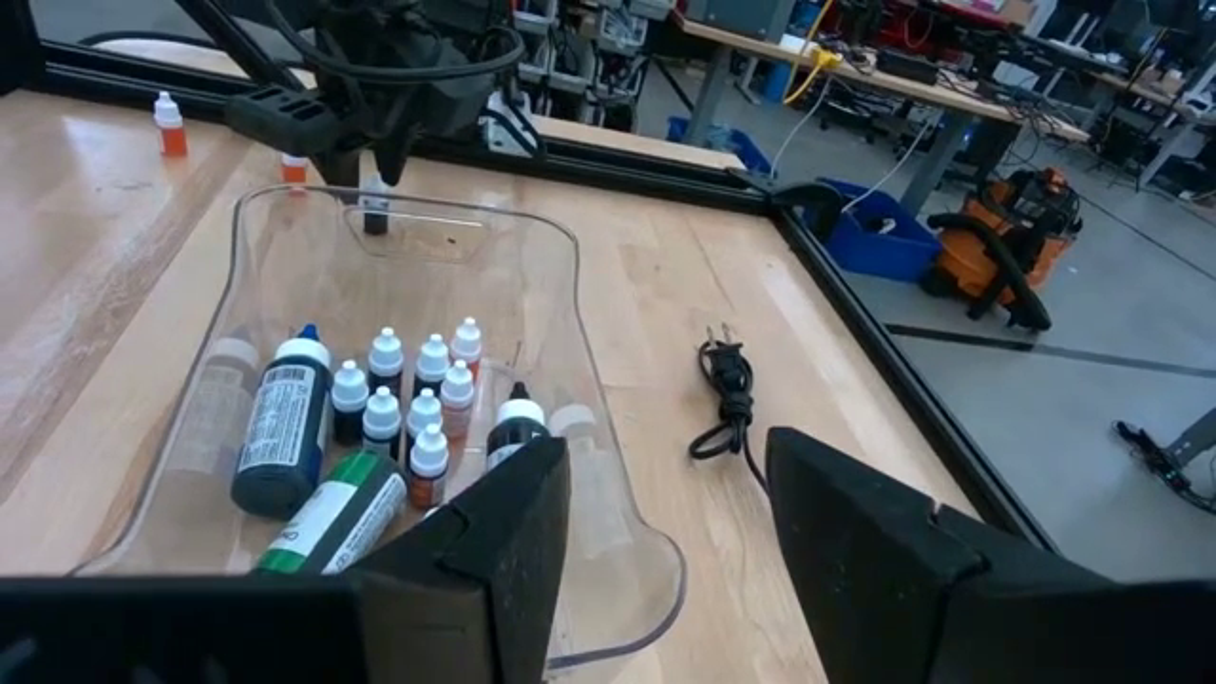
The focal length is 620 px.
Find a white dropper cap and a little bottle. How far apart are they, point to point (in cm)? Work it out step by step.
White dropper cap: pixel (382, 415), depth ≈ 30.4 cm
Little bottle: pixel (166, 114), depth ≈ 46.7 cm
Gap across the image ≈ 31.2 cm
Depth gap = 46.7 − 30.4 = 16.3 cm
Straight-line distance = √(gap across the image² + depth gap²) = √(31.2² + 16.3²) = 35.2 cm
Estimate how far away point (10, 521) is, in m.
0.248
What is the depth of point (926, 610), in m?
0.062
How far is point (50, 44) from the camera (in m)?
0.521
